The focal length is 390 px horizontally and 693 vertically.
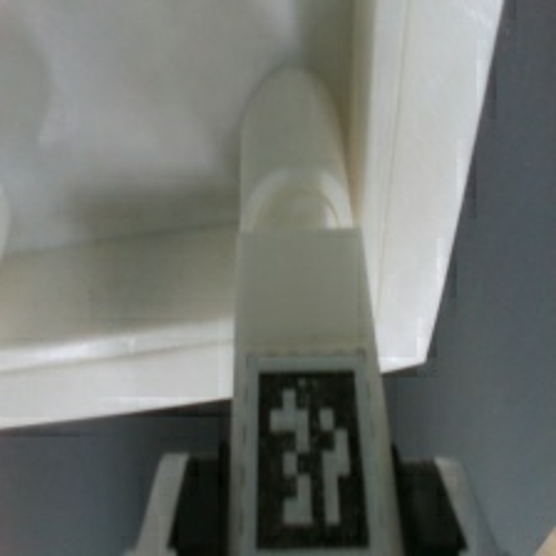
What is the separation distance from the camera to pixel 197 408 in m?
0.212

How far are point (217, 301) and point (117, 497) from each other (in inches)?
6.42

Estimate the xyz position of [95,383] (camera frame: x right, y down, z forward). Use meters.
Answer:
(-0.069, 0.023, 0.145)

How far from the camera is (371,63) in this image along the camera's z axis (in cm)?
9.2

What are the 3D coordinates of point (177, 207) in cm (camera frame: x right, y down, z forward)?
(-3.9, -1.4, 14.5)

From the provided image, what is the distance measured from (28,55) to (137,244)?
49 mm

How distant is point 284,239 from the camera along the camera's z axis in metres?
0.086

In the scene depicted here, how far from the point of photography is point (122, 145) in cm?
13.2

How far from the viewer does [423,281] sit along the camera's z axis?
0.126m

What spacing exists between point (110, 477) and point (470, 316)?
0.211 metres

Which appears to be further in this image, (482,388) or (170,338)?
(482,388)

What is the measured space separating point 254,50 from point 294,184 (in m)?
0.028

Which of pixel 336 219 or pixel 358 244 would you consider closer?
pixel 358 244

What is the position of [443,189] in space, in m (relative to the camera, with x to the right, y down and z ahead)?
(0.045, -0.013, 0.109)

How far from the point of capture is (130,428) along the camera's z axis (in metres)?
0.217

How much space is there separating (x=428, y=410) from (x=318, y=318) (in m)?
0.167

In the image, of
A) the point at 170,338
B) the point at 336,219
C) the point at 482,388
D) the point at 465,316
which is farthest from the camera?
the point at 482,388

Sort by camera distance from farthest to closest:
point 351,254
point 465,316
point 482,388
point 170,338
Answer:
1. point 482,388
2. point 465,316
3. point 170,338
4. point 351,254

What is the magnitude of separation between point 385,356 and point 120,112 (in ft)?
0.336

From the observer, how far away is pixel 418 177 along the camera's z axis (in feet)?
0.349

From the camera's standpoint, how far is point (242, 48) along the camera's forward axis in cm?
11.8

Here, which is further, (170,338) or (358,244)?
(170,338)

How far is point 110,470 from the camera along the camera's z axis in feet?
0.782
